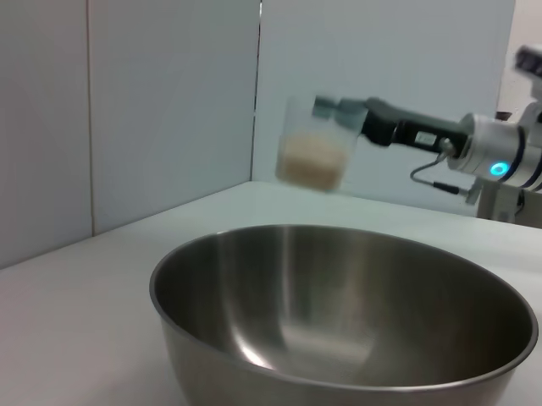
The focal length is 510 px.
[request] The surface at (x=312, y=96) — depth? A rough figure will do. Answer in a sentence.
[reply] From the viewpoint of this photo, the surface at (x=312, y=96) is 875 millimetres away.
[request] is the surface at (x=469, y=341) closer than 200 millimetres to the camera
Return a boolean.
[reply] False
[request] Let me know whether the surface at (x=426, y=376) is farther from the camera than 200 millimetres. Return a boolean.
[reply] True
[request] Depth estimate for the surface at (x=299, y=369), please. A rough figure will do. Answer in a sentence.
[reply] The z-distance from the camera to the surface at (x=299, y=369) is 375 millimetres.
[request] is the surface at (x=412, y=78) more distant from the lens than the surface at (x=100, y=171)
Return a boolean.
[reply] True
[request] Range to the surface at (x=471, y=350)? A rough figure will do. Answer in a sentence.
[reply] From the viewpoint of this photo, the surface at (x=471, y=350) is 328 millimetres away.
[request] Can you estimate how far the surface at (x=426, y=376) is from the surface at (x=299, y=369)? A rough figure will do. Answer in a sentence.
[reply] distance from the surface at (x=299, y=369) to the surface at (x=426, y=376) is roughly 88 millimetres
